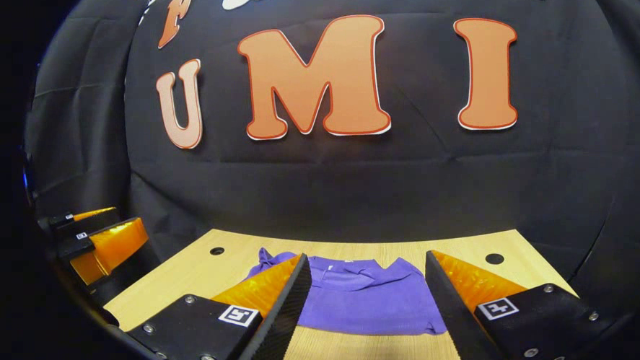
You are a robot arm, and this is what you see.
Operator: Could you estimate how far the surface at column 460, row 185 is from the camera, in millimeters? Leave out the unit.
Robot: 512
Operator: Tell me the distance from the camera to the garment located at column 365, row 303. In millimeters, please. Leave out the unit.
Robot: 425
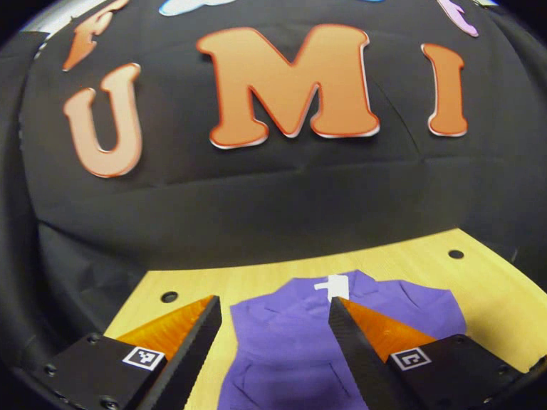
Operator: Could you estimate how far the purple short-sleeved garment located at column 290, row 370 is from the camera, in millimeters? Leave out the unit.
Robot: 307
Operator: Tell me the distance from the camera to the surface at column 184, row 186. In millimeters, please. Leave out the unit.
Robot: 549
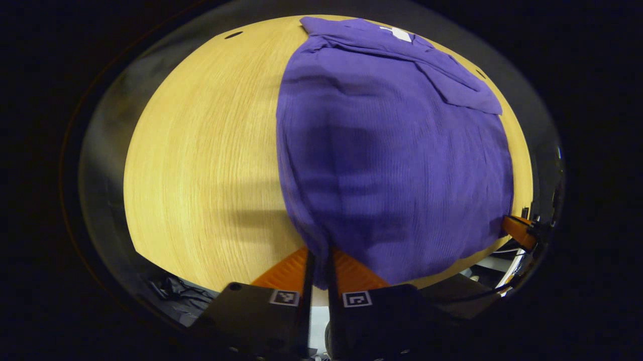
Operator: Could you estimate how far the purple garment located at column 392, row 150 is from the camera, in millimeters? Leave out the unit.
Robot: 154
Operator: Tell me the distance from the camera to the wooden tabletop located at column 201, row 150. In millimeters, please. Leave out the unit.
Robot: 159
